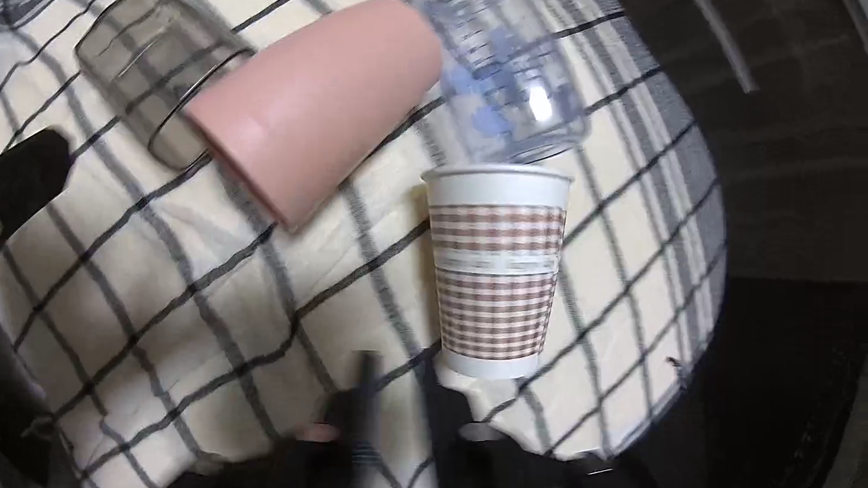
Input: Distance from the brown-and-white checked paper cup at (498, 220) to the pink cup at (292, 120)? (in centimetres) Reply in plain English.
Output: Measured point to point, the pink cup at (292, 120) and the brown-and-white checked paper cup at (498, 220) are 8.8 cm apart.
Input: How wide is the brown-and-white checked paper cup at (498, 220), so I know how far to open the claw? (in centimetres) Reply in plain English.
Output: In reality, the brown-and-white checked paper cup at (498, 220) is 5.6 cm wide.
Input: What is the depth value of the brown-and-white checked paper cup at (498, 220)? (in centimetres) Reply in plain English.
Output: The distance between the lens and the brown-and-white checked paper cup at (498, 220) is 14.3 cm.
